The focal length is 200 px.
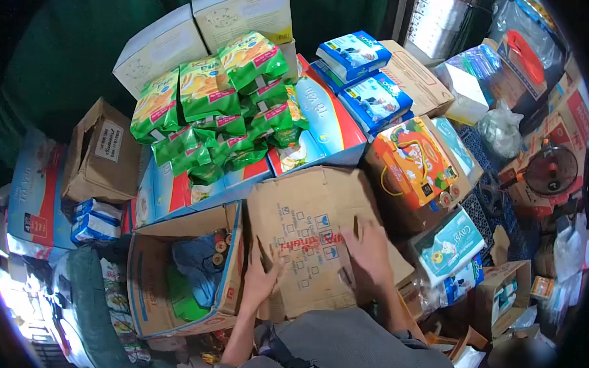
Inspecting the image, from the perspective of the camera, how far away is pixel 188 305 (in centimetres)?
61.0

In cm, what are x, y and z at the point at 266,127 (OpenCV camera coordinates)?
(-6.3, -12.7, 43.5)

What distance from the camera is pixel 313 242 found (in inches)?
19.52

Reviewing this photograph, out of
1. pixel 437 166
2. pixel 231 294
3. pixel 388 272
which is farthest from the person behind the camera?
pixel 437 166

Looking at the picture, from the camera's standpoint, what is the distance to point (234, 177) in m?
0.571

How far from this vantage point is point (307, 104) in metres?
0.635

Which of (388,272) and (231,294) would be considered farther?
(231,294)

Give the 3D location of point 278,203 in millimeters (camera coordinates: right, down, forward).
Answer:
(-41, 52, 525)

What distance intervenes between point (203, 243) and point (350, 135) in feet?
2.300

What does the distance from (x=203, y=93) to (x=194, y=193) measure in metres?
0.337

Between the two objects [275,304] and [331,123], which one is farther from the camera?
[331,123]

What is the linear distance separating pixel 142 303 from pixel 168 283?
0.172m

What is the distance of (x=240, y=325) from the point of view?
0.367 metres

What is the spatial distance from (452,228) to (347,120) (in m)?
0.553

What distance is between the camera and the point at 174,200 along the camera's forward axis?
56.0cm

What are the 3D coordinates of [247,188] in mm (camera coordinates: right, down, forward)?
(-139, 14, 584)

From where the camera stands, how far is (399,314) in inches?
13.60

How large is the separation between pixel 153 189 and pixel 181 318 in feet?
1.706

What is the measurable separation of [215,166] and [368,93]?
539 millimetres

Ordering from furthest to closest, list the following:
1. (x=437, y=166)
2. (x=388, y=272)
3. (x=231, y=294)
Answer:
(x=437, y=166), (x=231, y=294), (x=388, y=272)

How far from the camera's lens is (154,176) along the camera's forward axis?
23.60 inches

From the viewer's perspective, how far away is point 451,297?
0.481m

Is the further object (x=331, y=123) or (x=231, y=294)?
(x=331, y=123)
